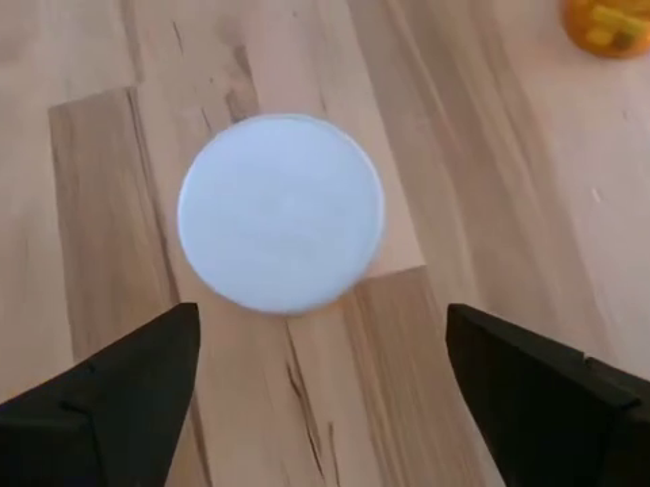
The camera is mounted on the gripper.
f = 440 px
Measured at the fingertips, my distance to the bottle is 14.5 cm.
The side offset from the fingertips to the white cap works out to 1.2 cm to the left.
The distance from the camera to the white cap is 9.2 cm.
The TCP, moving up or down in the tool frame to center on the white cap, needs to go 3.1 cm up.
